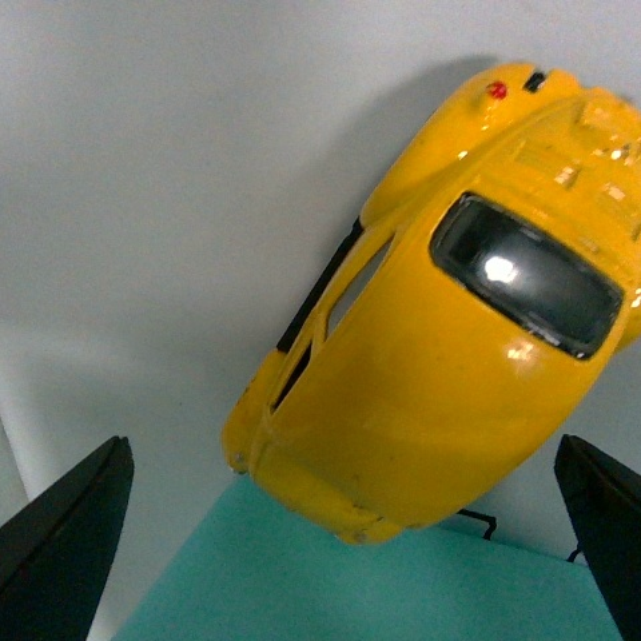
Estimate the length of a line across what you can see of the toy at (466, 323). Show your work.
Real size: about 9.3 cm
Edge pixels: (323, 526), (623, 102)
Size in the image = sqrt((623 - 323)^2 + (526 - 102)^2) = 519 px
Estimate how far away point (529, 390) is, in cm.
7.5
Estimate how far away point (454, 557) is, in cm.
12.5
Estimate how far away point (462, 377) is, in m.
0.076
